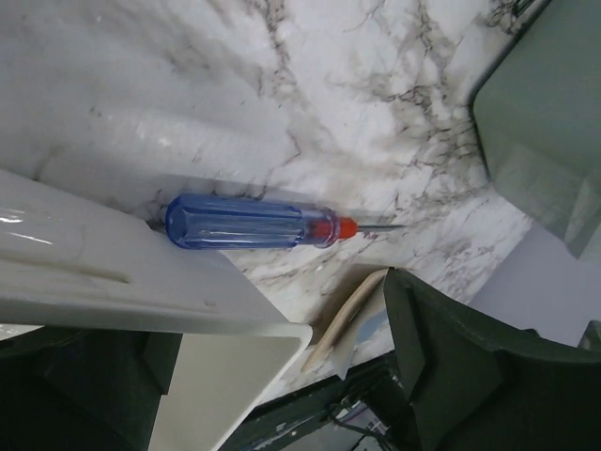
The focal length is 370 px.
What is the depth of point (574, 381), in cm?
4.7
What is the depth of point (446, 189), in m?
0.328
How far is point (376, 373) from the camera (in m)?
0.574
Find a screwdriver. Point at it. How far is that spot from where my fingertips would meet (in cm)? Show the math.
Where the fingertips would meet: pixel (286, 276), depth ≈ 14.9 cm
Screwdriver: pixel (201, 221), depth ≈ 14.7 cm
Forward = object depth - fingertip depth = 14.7 - 14.9 = -0.2 cm
Right of the fingertips ≈ -3.4 cm
Down from the fingertips ≈ -2.2 cm
Straight-line distance = √(forward² + right² + down²) = √((-0.2)² + (-3.4)² + (-2.2)²) = 4.1 cm
